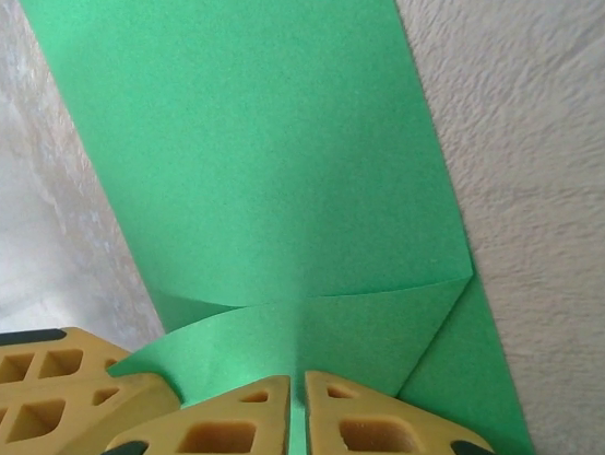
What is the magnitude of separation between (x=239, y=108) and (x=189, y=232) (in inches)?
1.47

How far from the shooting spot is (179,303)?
0.12 metres

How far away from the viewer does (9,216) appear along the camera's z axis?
207 millimetres

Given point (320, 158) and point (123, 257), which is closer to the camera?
point (320, 158)

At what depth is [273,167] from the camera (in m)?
0.08

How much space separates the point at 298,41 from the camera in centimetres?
6.4

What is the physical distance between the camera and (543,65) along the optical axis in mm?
46

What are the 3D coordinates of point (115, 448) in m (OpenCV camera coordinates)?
(-0.027, 0.032, 0.061)

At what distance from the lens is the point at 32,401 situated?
10.1cm

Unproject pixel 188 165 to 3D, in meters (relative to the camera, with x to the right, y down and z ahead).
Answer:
(-0.025, -0.013, 0.093)

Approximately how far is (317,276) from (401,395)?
0.03 meters

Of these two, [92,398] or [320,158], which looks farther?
[92,398]

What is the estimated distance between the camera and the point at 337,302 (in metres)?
0.08

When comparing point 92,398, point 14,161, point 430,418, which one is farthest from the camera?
point 14,161

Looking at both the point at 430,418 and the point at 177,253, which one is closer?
the point at 430,418

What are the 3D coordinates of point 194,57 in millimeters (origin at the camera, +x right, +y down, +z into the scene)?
(-20, -31, 80)

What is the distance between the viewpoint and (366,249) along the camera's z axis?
7.0 centimetres

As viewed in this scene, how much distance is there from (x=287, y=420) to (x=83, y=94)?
0.10m

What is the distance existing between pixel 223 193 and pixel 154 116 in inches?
0.97

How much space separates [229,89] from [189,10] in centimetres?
1.6

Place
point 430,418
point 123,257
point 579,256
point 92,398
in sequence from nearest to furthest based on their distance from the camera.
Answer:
point 579,256, point 430,418, point 92,398, point 123,257

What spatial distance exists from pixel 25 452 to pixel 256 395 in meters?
0.05

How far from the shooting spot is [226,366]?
0.11 metres
